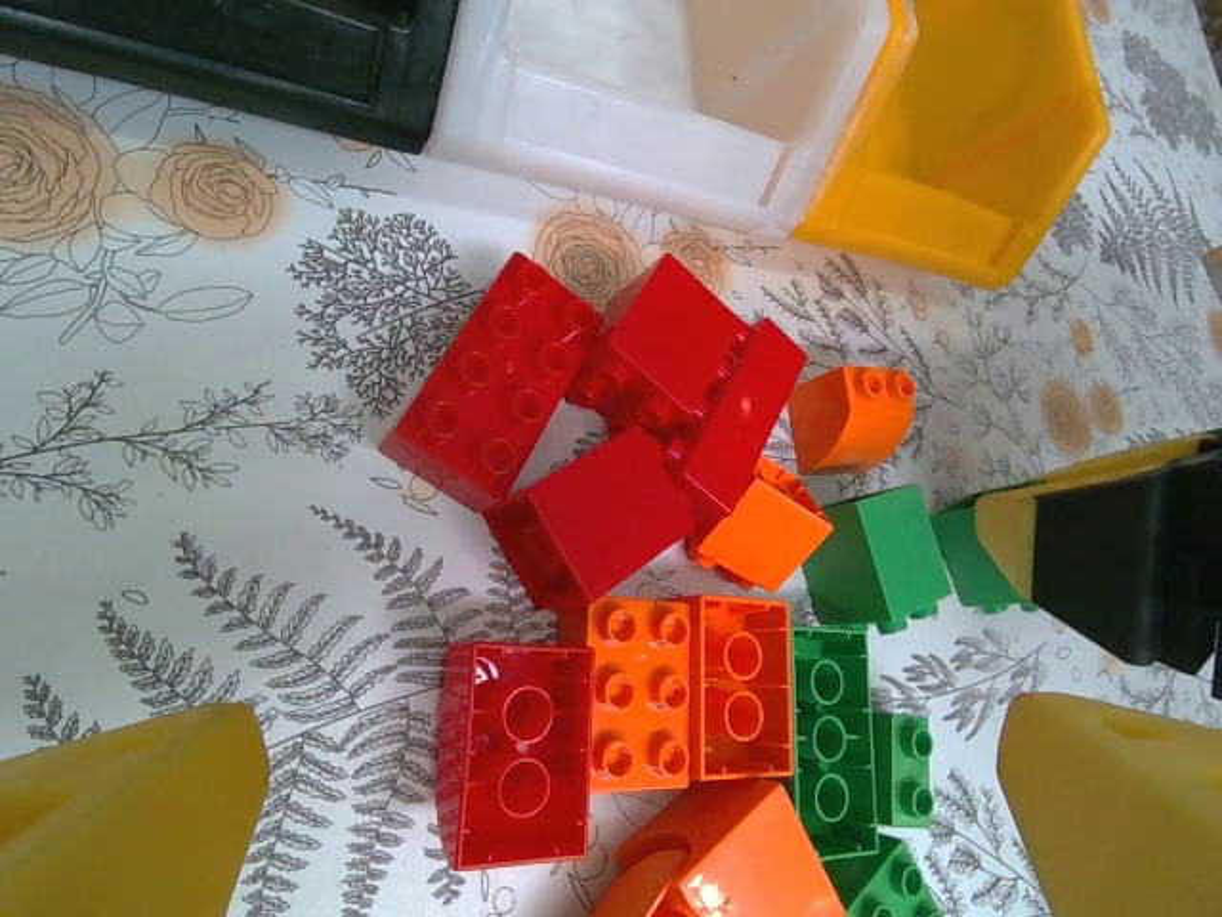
Prompt: An arrow drawn on the photo from the green brick located at (875,572) to the orange brick located at (638,639) points which way horizontally, left or right?
Response: left

Prompt: Suppose this photo were printed on window glass so it reads correctly from indoors. Seen from indoors, is the orange brick located at (638,639) to the right or left of the green brick located at (875,572)?
Response: left

